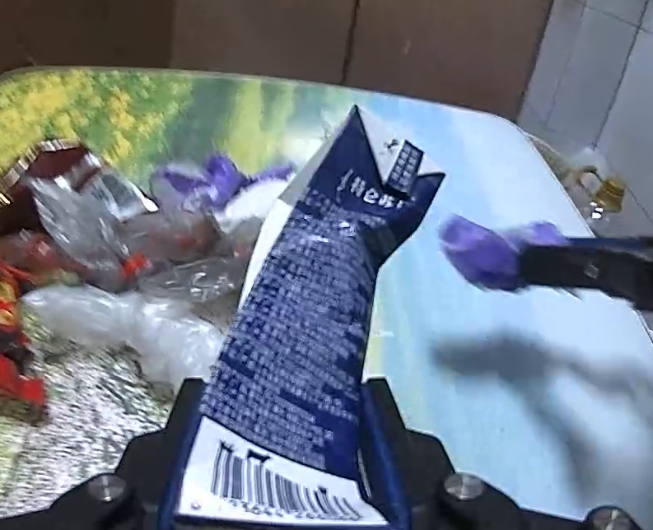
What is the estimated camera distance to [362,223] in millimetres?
136

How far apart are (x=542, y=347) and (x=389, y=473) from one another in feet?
0.741

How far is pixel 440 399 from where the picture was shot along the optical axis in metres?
0.237

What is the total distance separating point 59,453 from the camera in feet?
0.589

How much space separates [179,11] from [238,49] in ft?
0.595

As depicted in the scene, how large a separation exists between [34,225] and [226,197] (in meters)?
0.114

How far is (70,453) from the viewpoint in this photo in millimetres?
180

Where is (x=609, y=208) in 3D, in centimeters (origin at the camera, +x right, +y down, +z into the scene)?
(48.7, -9.4, 76.7)

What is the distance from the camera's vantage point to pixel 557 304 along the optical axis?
1.009 ft

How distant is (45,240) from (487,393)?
0.773ft

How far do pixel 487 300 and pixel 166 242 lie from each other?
0.190 meters

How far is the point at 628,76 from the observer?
0.895 m

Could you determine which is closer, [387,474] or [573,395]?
[387,474]

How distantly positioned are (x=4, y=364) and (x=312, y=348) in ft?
0.507

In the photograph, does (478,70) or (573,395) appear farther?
(478,70)

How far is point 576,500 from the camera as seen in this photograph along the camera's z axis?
0.200 meters

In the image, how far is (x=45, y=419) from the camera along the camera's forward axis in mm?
189

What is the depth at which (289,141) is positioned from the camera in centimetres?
41.3

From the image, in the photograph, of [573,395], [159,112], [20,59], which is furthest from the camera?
[20,59]

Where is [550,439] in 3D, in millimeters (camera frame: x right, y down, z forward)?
(113, 87, 226)

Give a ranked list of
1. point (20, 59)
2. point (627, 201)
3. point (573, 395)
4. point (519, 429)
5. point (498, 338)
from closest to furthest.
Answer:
point (519, 429) < point (573, 395) < point (498, 338) < point (20, 59) < point (627, 201)

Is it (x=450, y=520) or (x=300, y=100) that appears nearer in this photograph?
(x=450, y=520)

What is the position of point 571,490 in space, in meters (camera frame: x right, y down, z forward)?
(0.118, 0.107, 0.204)
